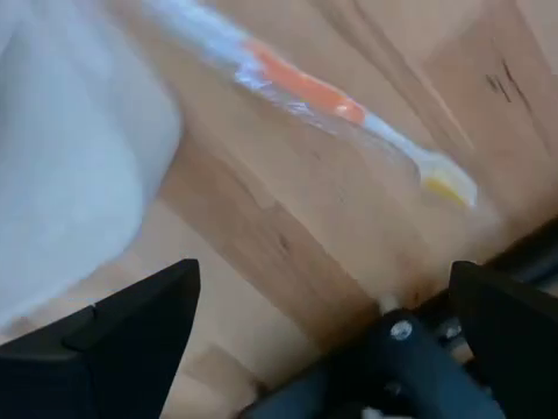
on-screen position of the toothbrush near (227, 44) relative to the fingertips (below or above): above
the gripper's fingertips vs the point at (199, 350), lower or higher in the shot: higher
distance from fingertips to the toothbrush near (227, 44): 111 millimetres
